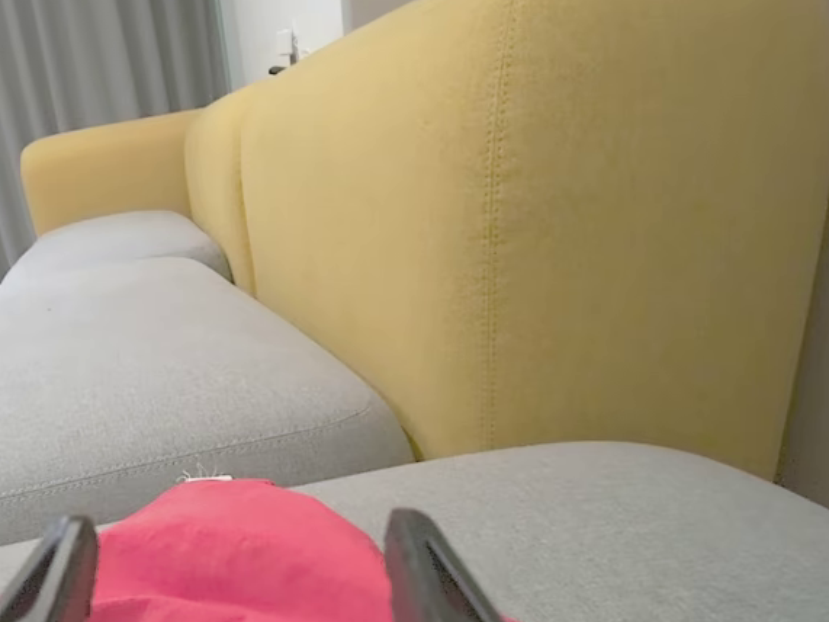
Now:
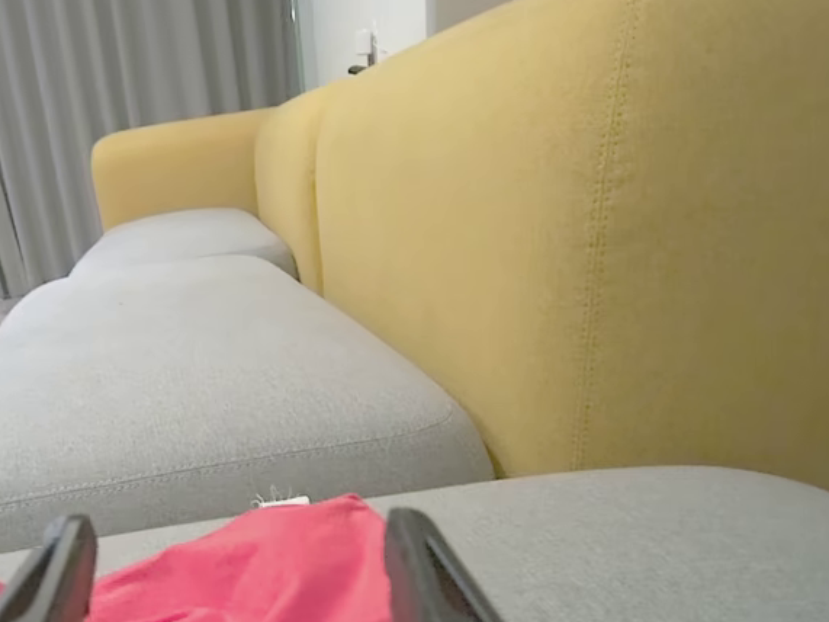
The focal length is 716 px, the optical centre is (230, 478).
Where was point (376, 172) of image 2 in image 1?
[295, 171]
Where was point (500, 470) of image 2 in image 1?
[418, 454]
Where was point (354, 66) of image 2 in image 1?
[275, 66]
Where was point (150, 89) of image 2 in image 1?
[78, 93]
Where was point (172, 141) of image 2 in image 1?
[101, 145]
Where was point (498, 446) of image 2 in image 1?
[416, 432]
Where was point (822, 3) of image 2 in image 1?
[684, 1]
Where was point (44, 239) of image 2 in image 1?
out of view
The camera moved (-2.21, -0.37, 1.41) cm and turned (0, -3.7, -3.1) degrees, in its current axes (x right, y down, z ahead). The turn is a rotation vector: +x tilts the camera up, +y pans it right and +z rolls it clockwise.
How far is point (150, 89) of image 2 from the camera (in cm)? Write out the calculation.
In image 1: (78, 93)
Lens distortion: small
With the camera's turn undone = (78, 93) rotated by (0, 3.7, 3.1) degrees = (146, 91)
Parallax in x = 146 − 150 = -4 px, too small to triangulate
Estimated depth ≈ 326.0 cm
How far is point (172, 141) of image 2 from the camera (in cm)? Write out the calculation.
In image 1: (101, 145)
Lens distortion: small
With the camera's turn undone = (101, 145) rotated by (0, 3.7, 3.1) degrees = (166, 143)
Parallax in x = 166 − 172 = -6 px, too small to triangulate
Estimated depth ≈ 261.4 cm
